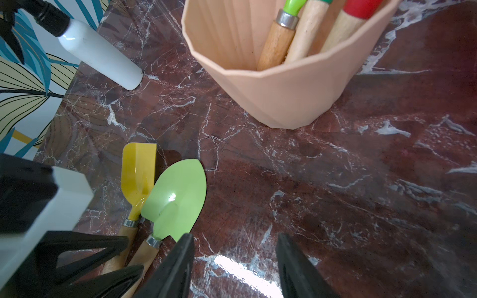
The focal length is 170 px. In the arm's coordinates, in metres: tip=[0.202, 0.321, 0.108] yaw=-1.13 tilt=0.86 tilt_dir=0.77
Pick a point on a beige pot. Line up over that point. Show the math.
Beige pot: pixel (285, 94)
Where the gripper would land: (267, 227)
Offset right in the image ≈ 0.034 m
Offset up in the image ≈ 0.080 m
Image right, in the arm's axes = (cos(yaw), sin(yaw)) = (cos(-1.13), sin(-1.13)) = (0.427, -0.904)
Image up, in the arm's axes = (-sin(yaw), cos(yaw)) = (0.904, 0.427)
Move = offset right * image right + offset up * image up = 0.034 * (0.427, -0.904) + 0.080 * (0.904, 0.427) = (0.087, 0.003) m
Goal = tip + move = (0.202, 0.321) + (0.087, 0.003) = (0.289, 0.324) m
Distance to move = sqrt(0.087^2 + 0.003^2) = 0.087 m
Lined up already (within 0.02 m)? 0.087 >= 0.02, so no
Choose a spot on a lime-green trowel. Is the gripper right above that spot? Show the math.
Lime-green trowel: pixel (174, 202)
Where the gripper would land: (267, 227)
Offset right in the image ≈ -0.123 m
Offset up in the image ≈ 0.025 m
Image right, in the arm's axes = (cos(yaw), sin(yaw)) = (cos(-1.13), sin(-1.13)) = (0.427, -0.904)
Image up, in the arm's axes = (-sin(yaw), cos(yaw)) = (0.904, 0.427)
Move = offset right * image right + offset up * image up = -0.123 * (0.427, -0.904) + 0.025 * (0.904, 0.427) = (-0.030, 0.122) m
Goal = tip + move = (0.202, 0.321) + (-0.030, 0.122) = (0.172, 0.443) m
Distance to move = sqrt((-0.030)^2 + 0.122^2) = 0.126 m
Lined up (within 0.02 m)? 0.126 >= 0.02, so no
